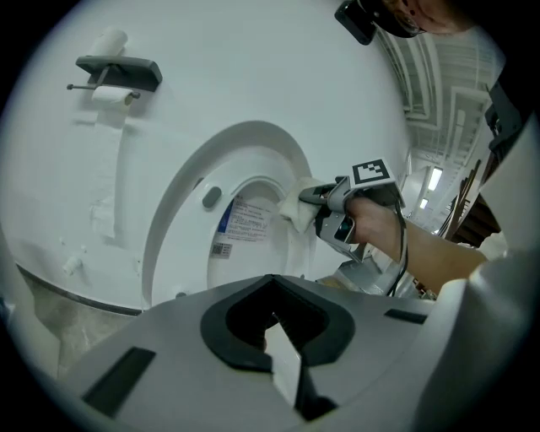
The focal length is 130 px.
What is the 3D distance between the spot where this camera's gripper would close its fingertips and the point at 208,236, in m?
0.137

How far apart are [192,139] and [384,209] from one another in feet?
1.513

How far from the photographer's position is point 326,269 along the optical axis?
116.0 centimetres

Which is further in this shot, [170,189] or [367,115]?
[367,115]

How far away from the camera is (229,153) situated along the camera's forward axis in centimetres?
23.6

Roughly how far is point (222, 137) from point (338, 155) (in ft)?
2.087

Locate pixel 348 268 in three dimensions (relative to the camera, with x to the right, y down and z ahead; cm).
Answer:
(101.3, 69.7, 142.5)

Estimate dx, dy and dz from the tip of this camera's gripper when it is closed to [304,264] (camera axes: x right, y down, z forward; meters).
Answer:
(0.088, 0.088, 0.233)

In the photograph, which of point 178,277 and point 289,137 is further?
point 289,137

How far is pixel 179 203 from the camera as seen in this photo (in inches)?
6.79

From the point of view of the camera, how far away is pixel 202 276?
7.20 inches

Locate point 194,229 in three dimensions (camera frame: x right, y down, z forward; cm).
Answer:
(-11.7, 2.2, 17.8)

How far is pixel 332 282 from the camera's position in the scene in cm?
118.0

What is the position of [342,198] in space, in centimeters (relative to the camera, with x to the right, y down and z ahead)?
(10.5, -2.4, 16.9)

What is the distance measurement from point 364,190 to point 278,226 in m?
0.234

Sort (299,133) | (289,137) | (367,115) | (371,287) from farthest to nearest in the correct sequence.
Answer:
(371,287), (367,115), (299,133), (289,137)

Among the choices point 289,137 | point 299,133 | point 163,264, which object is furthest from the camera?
point 299,133

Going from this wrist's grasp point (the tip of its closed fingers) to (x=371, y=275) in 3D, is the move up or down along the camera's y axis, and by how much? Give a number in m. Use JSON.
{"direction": "down", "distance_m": 0.828}

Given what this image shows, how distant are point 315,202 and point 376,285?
1.831m

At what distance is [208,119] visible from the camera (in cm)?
29.6

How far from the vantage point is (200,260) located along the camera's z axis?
0.183 metres

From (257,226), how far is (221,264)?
0.420ft

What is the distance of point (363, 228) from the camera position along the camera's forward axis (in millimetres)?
158

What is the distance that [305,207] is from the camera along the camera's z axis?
0.269m

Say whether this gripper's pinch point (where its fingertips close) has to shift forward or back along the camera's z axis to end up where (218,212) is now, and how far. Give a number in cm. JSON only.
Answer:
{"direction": "forward", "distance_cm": 9.2}

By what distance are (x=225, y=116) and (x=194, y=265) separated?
401mm

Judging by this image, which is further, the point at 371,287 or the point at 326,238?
the point at 371,287
